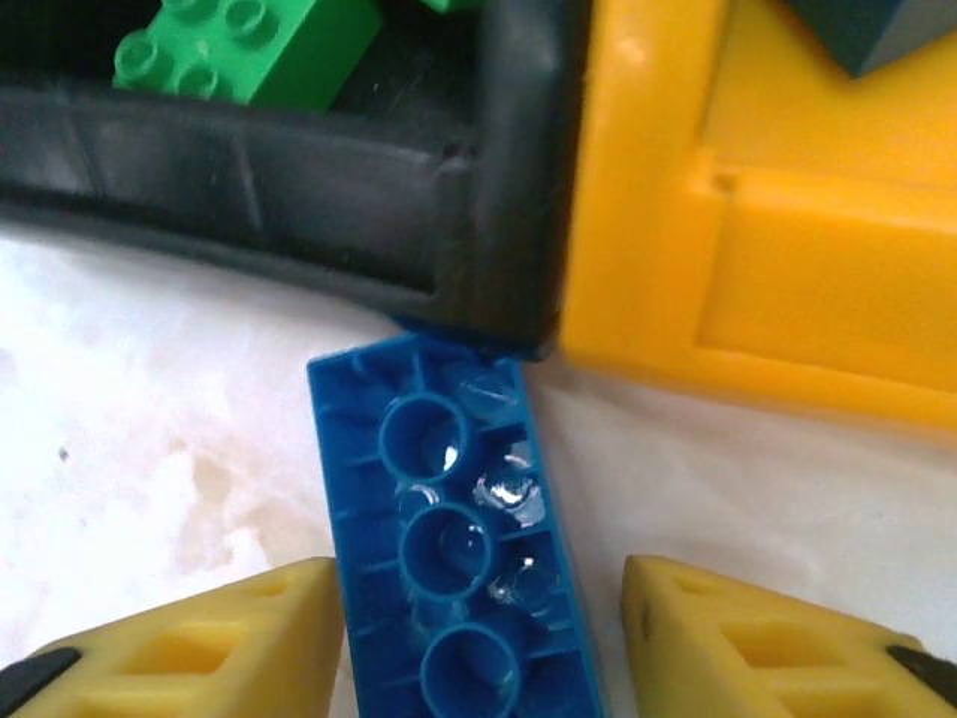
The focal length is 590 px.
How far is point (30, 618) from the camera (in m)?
0.115
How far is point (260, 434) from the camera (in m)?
0.115
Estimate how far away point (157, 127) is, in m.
0.079
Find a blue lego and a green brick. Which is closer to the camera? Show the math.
Blue lego: at (464, 614), depth: about 8.3 cm
Green brick: at (277, 53), depth: about 10.9 cm
Depths: 8.3 < 10.9
Closer: blue lego
